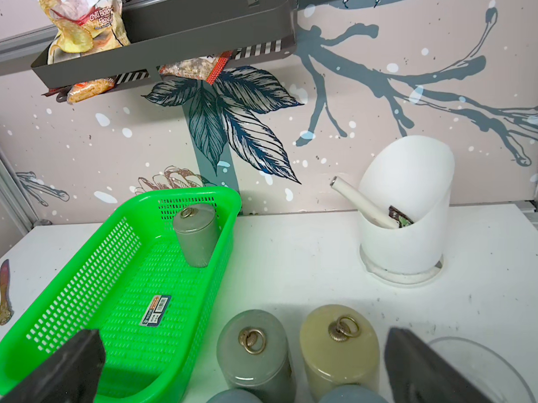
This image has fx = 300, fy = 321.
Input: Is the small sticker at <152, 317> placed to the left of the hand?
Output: Yes
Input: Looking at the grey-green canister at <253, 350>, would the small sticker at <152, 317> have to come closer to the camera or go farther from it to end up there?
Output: Closer
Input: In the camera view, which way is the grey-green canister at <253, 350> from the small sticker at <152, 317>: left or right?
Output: Right
